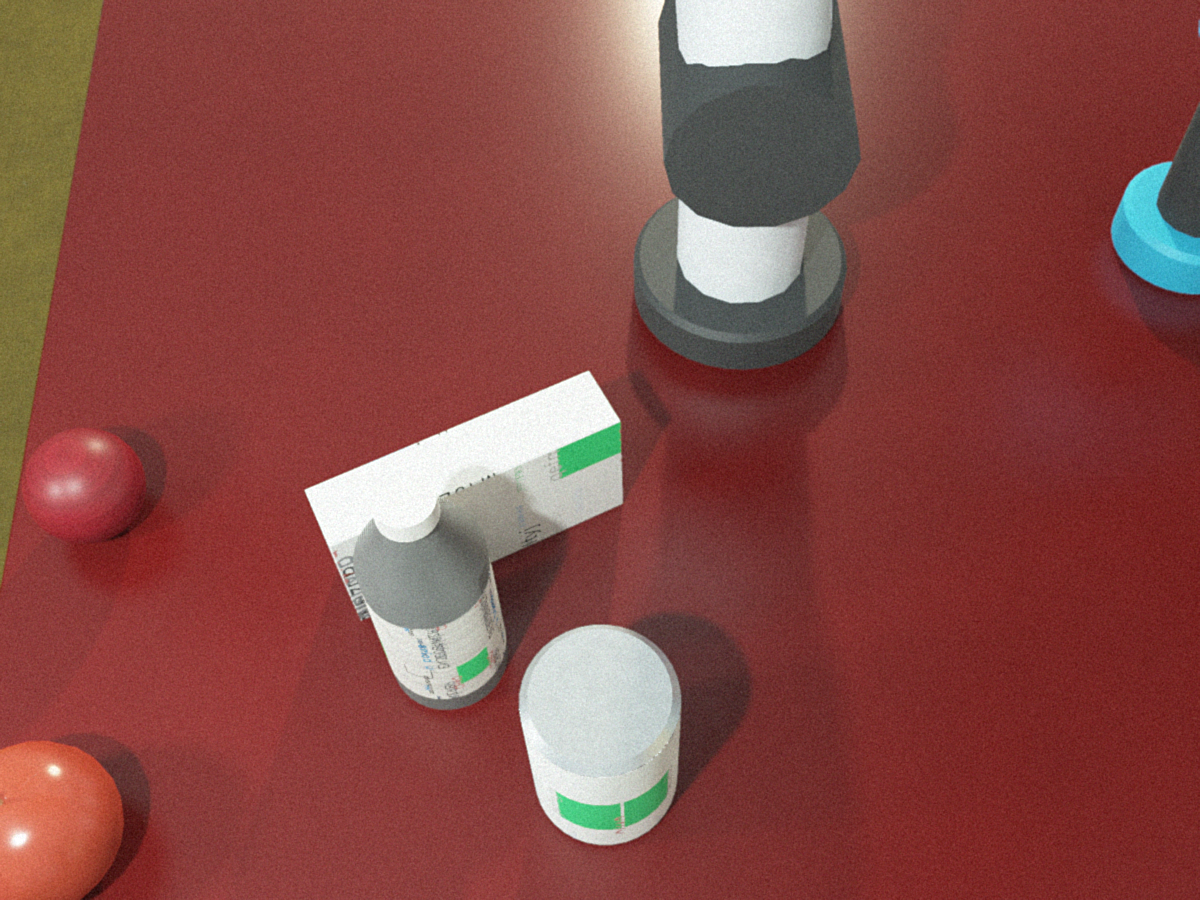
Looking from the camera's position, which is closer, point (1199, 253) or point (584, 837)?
point (584, 837)

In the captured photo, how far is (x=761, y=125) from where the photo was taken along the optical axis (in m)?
0.671

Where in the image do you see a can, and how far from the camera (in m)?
(602, 732), 0.587 m

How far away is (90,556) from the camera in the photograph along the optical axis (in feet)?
2.529

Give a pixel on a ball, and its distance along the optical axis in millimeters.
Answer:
(84, 485), 727 millimeters

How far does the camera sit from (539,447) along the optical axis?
0.698 metres

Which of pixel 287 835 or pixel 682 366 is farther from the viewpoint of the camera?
pixel 682 366

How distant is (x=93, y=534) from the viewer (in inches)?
29.22

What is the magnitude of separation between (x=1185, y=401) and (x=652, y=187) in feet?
1.231

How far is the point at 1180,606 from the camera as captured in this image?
2.402 ft

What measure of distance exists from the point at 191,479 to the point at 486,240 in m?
0.255

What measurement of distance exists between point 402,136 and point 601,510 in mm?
351

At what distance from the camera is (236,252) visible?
898 mm

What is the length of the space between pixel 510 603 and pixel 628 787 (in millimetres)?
174

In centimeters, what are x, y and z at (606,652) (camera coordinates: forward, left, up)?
(60.8, -0.3, -9.4)

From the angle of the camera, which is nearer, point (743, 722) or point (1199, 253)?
point (743, 722)

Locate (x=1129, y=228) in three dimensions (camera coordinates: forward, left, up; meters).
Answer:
(0.848, -0.342, 0.143)

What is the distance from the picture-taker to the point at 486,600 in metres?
0.647

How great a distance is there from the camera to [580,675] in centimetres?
60.2
